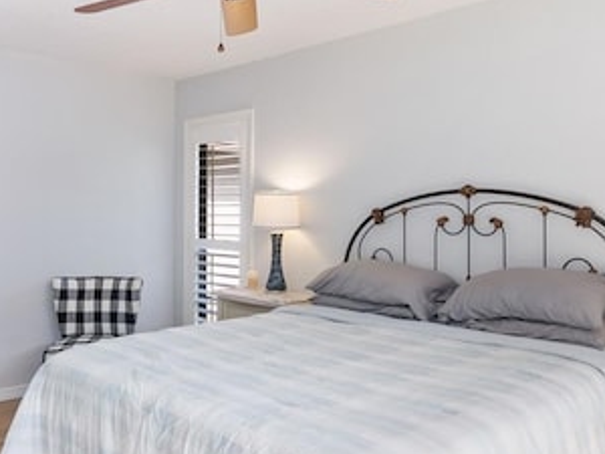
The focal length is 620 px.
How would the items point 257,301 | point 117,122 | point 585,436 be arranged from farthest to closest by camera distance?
point 117,122 → point 257,301 → point 585,436

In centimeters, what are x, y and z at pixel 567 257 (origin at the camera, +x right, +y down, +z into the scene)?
(127, 15, 342)

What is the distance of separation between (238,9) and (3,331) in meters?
2.99

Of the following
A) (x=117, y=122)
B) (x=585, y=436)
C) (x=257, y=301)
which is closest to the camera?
(x=585, y=436)

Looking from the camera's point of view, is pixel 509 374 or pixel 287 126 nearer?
pixel 509 374

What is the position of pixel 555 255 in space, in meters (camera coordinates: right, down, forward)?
(1.23, 0.14, 3.46)

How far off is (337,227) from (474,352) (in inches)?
65.6

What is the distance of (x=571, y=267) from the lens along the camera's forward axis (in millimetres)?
3400

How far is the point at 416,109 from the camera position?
3914 mm

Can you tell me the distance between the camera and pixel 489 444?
1847 millimetres

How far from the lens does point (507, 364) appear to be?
2.59m

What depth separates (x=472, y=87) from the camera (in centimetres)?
371

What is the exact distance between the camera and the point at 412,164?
3.95 metres

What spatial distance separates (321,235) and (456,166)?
3.34 ft

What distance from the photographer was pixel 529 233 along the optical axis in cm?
354

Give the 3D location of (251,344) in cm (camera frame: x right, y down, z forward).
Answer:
(-24, 52, 275)

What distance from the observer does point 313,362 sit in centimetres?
250

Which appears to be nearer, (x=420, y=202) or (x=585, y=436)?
(x=585, y=436)

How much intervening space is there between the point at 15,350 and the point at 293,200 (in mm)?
2258

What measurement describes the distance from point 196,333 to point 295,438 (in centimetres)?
122

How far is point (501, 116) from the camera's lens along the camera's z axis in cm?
362

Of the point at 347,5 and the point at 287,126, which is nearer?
the point at 347,5

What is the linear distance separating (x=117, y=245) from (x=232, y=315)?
1.24 meters
